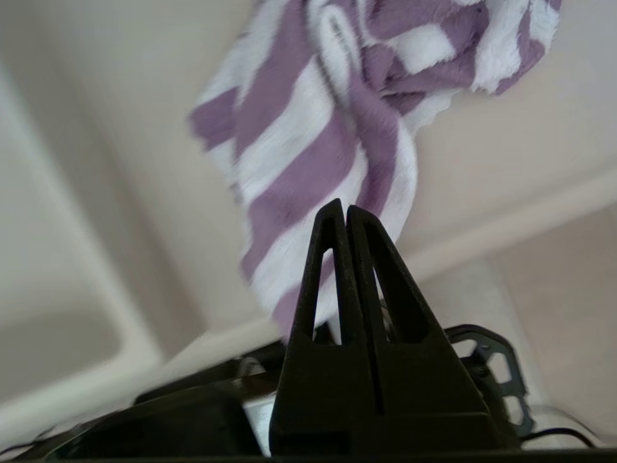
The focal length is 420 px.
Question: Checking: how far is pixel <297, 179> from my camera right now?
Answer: 20.8 cm

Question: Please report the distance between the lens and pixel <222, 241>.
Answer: 27.4 cm

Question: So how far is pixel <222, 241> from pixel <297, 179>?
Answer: 9.0 cm

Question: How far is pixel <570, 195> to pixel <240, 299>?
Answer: 21.9 cm

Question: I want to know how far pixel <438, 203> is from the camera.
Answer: 25.5 cm

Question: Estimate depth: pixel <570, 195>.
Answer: 24.4 cm

